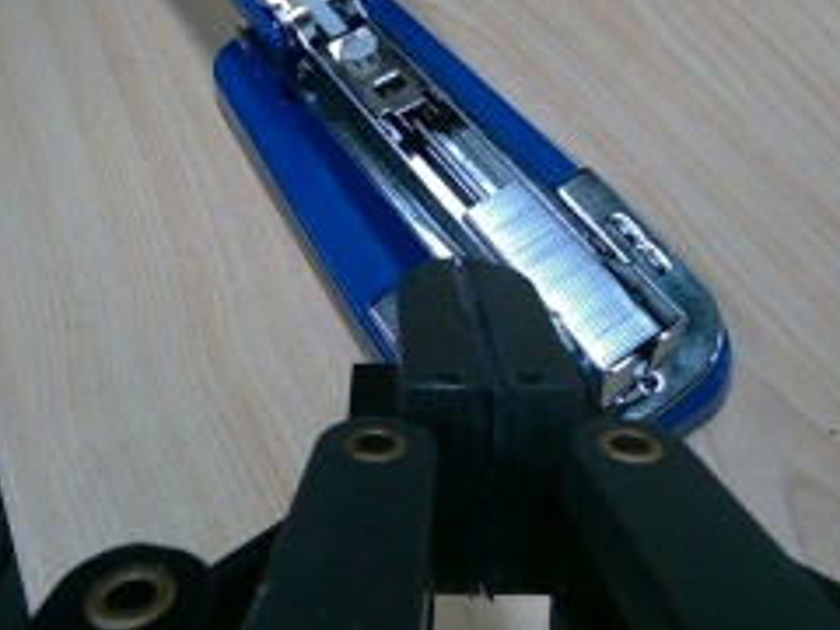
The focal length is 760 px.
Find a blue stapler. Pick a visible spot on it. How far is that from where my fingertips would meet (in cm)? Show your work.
Where the fingertips would meet: at (454, 316), depth ≈ 11.2 cm
Blue stapler: at (418, 176), depth ≈ 14.2 cm
Ahead = object depth - fingertip depth = 14.2 - 11.2 = 3.0 cm
Right of the fingertips ≈ -0.4 cm
Down from the fingertips ≈ -2.4 cm
Distance = sqrt(ahead^2 + right^2 + down^2) = sqrt(3.0^2 + (-0.4)^2 + (-2.4)^2) = 3.9 cm
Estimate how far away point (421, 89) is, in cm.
14.7
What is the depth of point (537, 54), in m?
0.19
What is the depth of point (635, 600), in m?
0.05
